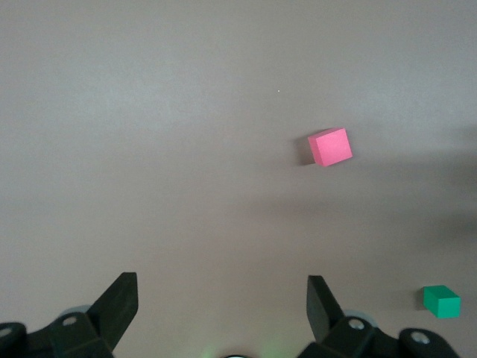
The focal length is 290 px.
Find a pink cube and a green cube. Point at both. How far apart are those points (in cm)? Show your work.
Pink cube: pixel (330, 145), depth ≈ 55.8 cm
Green cube: pixel (441, 301), depth ≈ 63.8 cm
Difference in the image plane ≈ 43.5 cm
Depth difference = 63.8 − 55.8 = 8.0 cm
Straight-line distance = √(difference in the image plane² + depth difference²) = √(43.5² + 8.0²) = 44.2 cm
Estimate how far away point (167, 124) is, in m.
0.602
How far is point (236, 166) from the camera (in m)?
0.622
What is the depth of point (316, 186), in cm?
63.4
